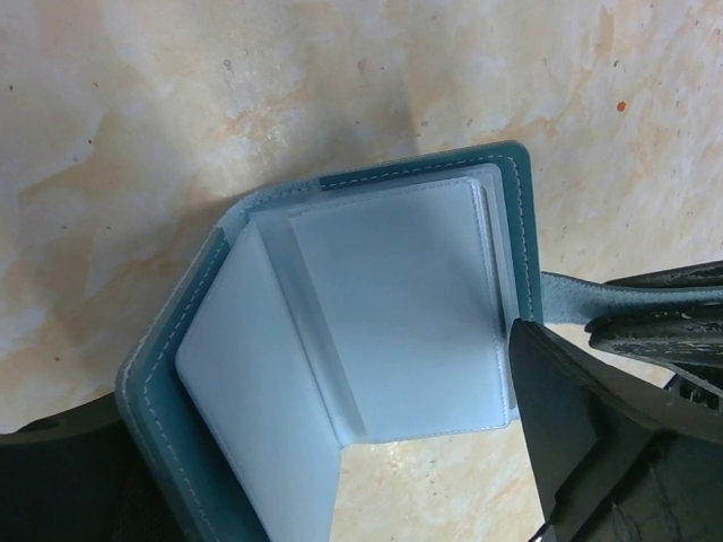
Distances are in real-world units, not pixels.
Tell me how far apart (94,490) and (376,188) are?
9.0 cm

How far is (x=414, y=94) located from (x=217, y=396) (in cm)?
11.8

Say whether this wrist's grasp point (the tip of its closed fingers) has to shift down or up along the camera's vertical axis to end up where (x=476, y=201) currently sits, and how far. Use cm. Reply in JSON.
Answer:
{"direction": "up", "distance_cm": 3.7}

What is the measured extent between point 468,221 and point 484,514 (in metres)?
0.207

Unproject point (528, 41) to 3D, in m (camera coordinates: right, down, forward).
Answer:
(0.066, -0.091, 0.188)

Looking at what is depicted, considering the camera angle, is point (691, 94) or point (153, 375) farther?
point (691, 94)

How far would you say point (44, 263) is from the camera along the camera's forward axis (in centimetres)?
12.0

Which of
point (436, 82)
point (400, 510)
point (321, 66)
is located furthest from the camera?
point (400, 510)

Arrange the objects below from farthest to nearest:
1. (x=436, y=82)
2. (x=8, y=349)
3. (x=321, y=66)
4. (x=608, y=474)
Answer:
1. (x=436, y=82)
2. (x=321, y=66)
3. (x=8, y=349)
4. (x=608, y=474)

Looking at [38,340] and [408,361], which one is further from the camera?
[408,361]

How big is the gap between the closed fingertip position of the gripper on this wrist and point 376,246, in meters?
0.031

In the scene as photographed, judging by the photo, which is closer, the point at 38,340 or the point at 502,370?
the point at 38,340

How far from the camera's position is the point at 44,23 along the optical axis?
108mm

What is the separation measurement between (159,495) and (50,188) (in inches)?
2.98

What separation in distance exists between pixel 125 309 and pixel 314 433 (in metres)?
0.061

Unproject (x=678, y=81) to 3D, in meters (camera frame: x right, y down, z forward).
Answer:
(0.177, -0.106, 0.261)

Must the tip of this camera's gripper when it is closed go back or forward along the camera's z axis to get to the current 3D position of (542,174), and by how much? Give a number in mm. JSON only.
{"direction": "forward", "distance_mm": 66}

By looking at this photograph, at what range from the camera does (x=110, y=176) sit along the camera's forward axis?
123mm

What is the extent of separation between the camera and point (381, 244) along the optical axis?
5.19 inches

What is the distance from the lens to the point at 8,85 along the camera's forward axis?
107 millimetres

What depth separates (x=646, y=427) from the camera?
73 millimetres

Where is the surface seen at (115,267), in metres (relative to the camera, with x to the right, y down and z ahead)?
(-0.063, -0.001, 0.129)

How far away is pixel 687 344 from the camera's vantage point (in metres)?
0.132

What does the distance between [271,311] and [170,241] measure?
0.034 m

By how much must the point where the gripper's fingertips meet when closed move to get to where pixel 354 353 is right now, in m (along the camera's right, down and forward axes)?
(-0.011, 0.006, -0.001)

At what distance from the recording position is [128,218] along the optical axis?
127 mm

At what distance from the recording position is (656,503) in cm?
6.7
